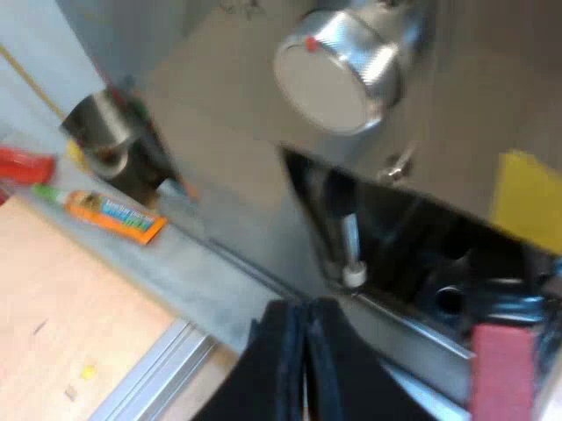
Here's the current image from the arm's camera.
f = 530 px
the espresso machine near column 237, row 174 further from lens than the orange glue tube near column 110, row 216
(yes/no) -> no
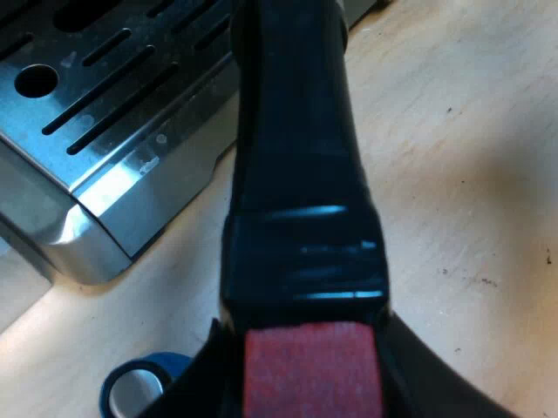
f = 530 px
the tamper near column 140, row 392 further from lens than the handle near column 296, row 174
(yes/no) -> yes
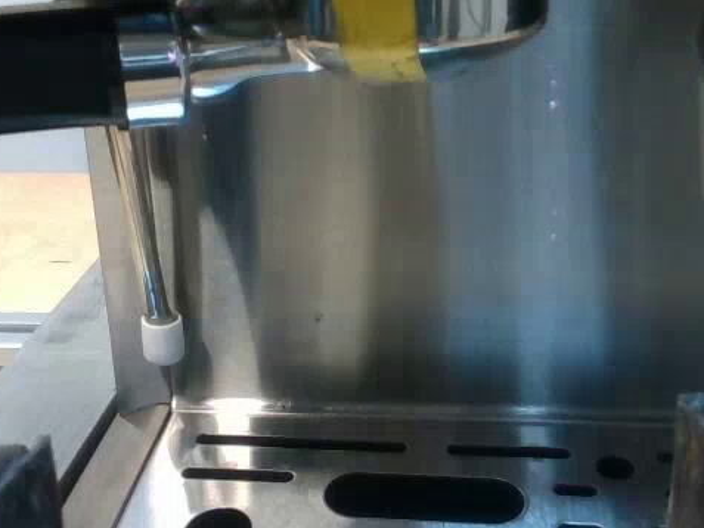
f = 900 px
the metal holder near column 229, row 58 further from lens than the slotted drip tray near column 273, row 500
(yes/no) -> no
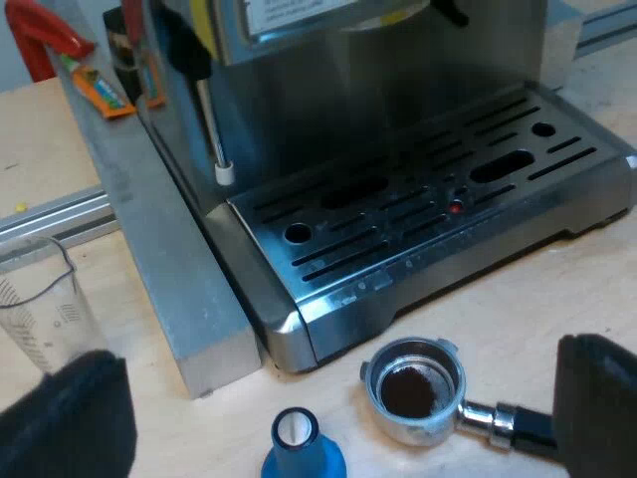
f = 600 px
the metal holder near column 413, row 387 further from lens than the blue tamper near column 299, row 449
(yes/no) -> yes
